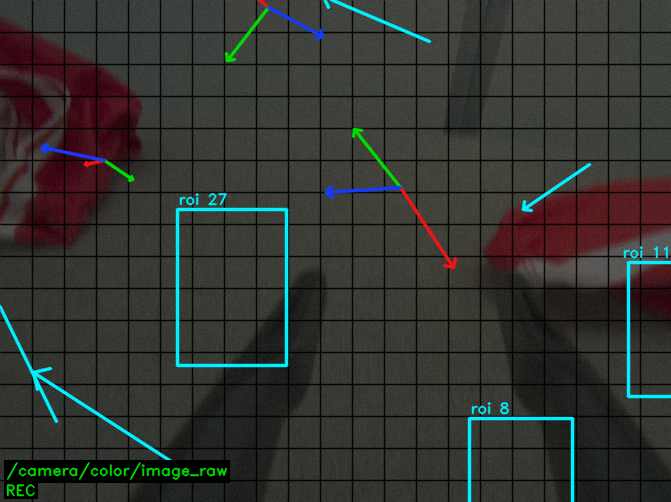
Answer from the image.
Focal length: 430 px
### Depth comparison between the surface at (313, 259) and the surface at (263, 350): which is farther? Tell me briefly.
The surface at (313, 259) is farther.

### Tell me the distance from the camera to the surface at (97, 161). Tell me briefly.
The depth is 29.3 centimeters.

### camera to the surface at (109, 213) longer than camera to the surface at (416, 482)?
Yes

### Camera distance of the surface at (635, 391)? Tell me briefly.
19.0 centimeters, roughly.

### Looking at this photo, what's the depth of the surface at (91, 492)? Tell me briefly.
Somewhere near 16.4 centimeters.

